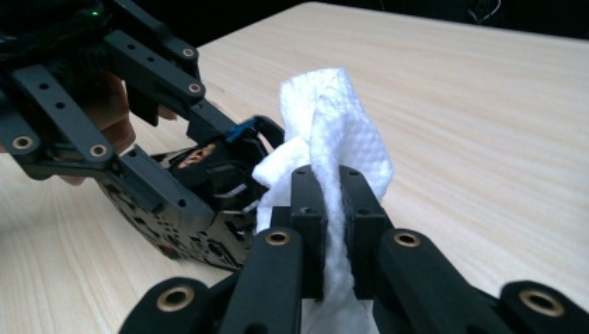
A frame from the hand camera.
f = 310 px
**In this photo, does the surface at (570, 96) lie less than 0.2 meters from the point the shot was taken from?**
Nope

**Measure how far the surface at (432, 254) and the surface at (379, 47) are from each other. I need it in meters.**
0.399 meters

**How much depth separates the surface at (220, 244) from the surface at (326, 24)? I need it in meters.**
0.345 meters

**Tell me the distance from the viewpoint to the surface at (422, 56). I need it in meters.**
0.371 meters

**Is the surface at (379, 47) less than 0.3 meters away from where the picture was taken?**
Nope

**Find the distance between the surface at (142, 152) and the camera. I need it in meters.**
0.118 meters

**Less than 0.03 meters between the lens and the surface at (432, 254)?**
Nope

